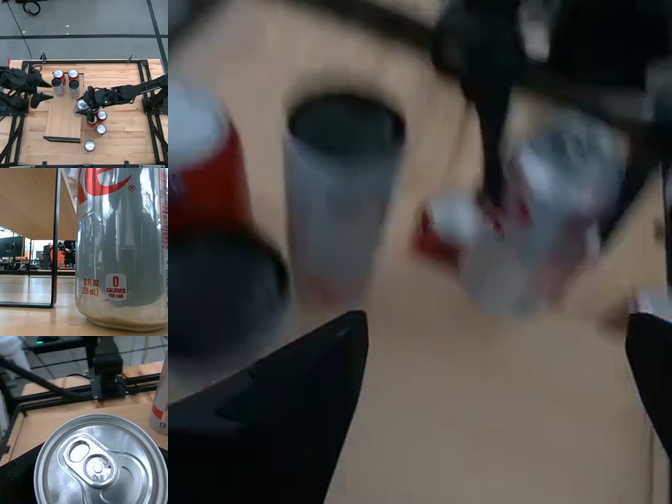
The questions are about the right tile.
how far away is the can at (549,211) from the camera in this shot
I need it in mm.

229 mm

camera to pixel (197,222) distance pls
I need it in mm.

250 mm

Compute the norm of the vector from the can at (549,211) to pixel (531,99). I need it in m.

0.550 m

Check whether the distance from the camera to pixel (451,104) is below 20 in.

no

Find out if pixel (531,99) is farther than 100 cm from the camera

no

